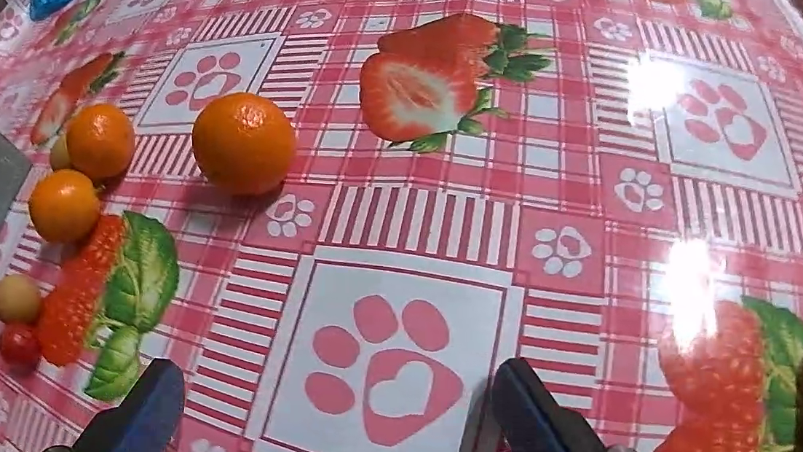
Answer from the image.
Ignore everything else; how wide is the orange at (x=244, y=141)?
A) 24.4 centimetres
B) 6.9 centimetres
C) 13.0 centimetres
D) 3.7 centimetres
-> D)
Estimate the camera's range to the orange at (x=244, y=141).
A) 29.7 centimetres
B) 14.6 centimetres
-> B)
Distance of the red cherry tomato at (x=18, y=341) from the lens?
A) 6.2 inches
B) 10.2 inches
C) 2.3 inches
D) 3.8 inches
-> A)
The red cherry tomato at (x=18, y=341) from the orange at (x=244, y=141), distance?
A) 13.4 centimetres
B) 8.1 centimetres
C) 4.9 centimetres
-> A)
